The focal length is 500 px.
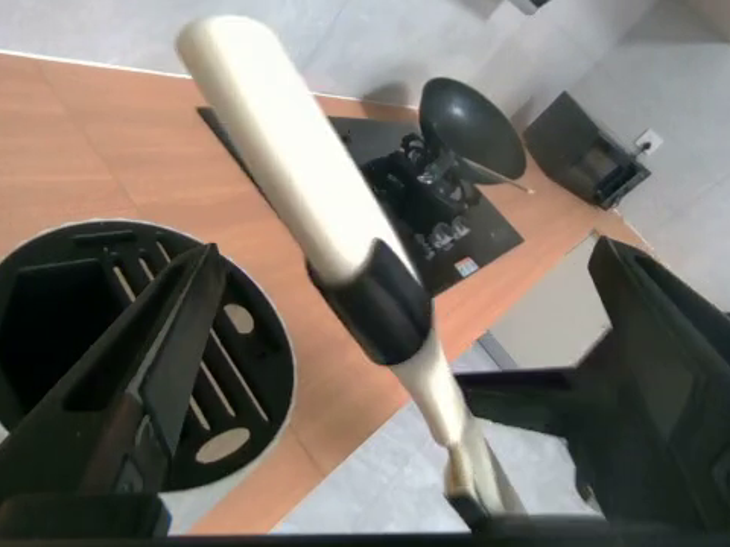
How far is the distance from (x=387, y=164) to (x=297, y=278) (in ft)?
1.097

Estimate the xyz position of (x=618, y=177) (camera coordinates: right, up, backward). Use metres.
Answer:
(0.824, 0.316, -1.602)

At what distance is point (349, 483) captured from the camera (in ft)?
4.719

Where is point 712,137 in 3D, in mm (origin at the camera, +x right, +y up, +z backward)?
(1089, 428, -1530)

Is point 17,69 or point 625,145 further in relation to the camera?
point 625,145

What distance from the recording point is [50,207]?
1.540 feet

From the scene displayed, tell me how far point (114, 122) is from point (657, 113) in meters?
1.634

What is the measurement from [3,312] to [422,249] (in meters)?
0.667

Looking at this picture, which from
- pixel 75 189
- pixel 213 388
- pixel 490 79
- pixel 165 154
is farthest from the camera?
pixel 490 79

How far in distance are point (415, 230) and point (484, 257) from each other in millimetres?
180

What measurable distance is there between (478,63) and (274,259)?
827mm

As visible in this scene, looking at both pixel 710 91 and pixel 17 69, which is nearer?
pixel 17 69

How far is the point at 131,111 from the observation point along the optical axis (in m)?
0.639

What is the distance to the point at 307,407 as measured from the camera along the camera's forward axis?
1.667 ft

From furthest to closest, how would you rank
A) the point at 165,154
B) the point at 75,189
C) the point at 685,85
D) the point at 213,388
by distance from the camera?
the point at 685,85 > the point at 165,154 > the point at 75,189 > the point at 213,388

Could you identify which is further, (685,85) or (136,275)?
(685,85)

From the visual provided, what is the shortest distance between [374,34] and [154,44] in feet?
1.251

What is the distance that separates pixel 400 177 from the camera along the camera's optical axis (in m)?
0.858

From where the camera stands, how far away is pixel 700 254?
1612 millimetres

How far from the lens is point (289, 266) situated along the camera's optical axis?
25.32 inches

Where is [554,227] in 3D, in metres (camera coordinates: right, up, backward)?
(0.516, 0.127, -1.349)

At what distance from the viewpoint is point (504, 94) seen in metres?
1.420

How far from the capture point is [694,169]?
61.90 inches
